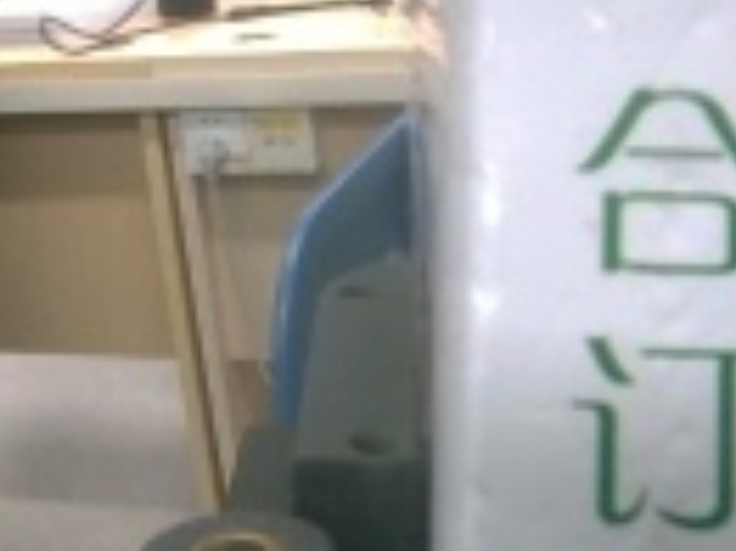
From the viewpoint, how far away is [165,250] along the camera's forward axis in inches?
62.40

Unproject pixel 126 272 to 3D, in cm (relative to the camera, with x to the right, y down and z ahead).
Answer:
(-31.7, -0.4, 162.5)

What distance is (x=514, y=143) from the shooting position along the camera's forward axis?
2.25 inches

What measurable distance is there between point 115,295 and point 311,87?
0.413 meters

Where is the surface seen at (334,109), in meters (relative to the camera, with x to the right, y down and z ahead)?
(-0.039, -0.198, 1.460)

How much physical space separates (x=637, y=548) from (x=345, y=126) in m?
1.420

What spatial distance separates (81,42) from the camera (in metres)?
1.619

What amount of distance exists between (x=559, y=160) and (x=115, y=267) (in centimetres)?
160.4

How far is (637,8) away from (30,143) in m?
1.602

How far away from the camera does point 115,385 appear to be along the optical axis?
2.298 m

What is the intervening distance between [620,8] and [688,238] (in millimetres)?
11

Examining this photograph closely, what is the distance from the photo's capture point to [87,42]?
162.2 cm

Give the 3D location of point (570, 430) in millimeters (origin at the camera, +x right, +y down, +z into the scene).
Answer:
(10, 7, 58)

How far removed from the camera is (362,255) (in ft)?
0.654

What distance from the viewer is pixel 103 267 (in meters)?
1.629

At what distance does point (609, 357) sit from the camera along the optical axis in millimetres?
58

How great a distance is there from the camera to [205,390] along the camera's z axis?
1.647m
